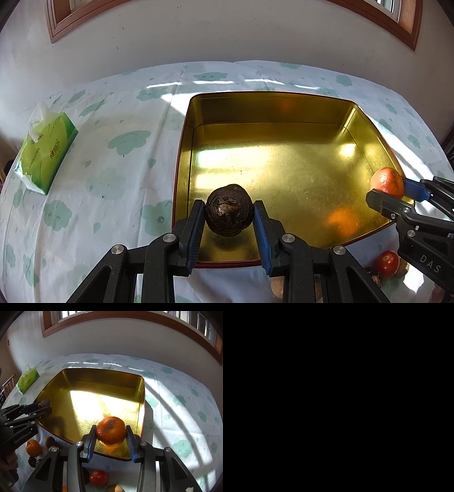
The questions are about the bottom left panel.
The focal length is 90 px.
Question: I want to know how far the dark fruit located at (45, 402) is from the camera.
A. 14 centimetres B. 10 centimetres
Answer: A

Question: Say whether the red tomato located at (98, 478) sits closer to the lens than the spot at (138, 415) does.
A. No B. Yes
Answer: B

Question: Out of the cloud-print tablecloth located at (181, 400) and the orange mandarin located at (111, 430), which one is the farther away?
A. the cloud-print tablecloth B. the orange mandarin
Answer: A

Question: Could you figure out which of the spot at (109, 465) and the spot at (79, 443) is farther away?
A. the spot at (79, 443) B. the spot at (109, 465)
Answer: B

